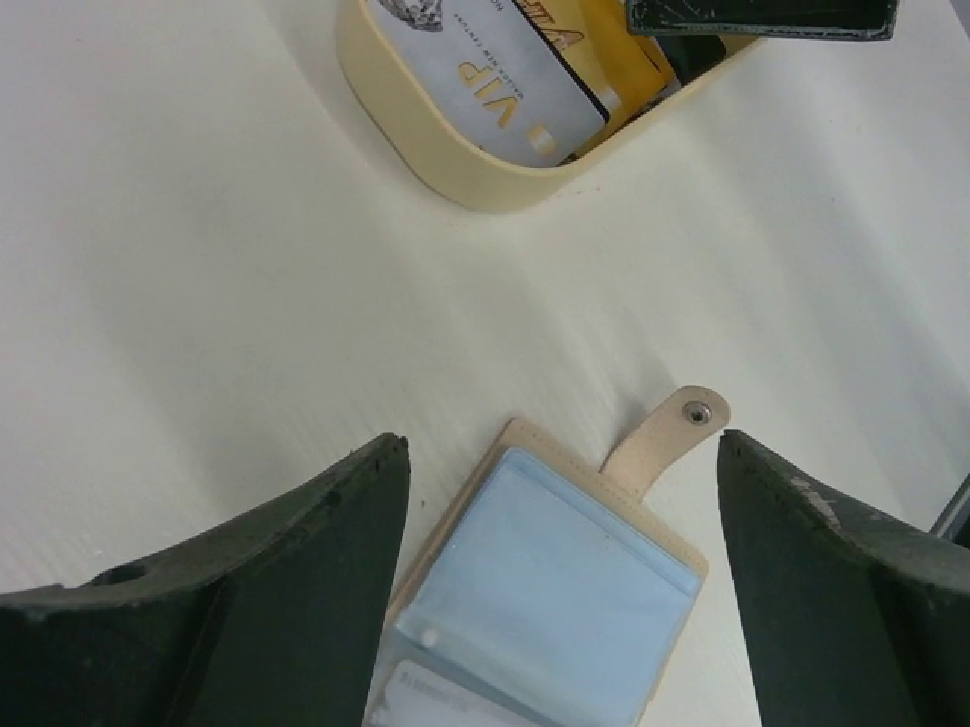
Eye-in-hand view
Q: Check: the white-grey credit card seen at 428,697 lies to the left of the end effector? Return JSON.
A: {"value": true}
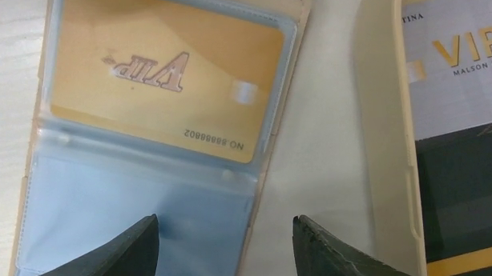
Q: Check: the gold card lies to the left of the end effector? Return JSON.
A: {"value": true}
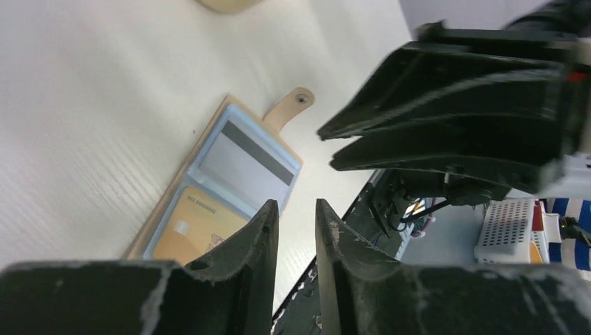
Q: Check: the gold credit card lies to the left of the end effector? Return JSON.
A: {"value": true}
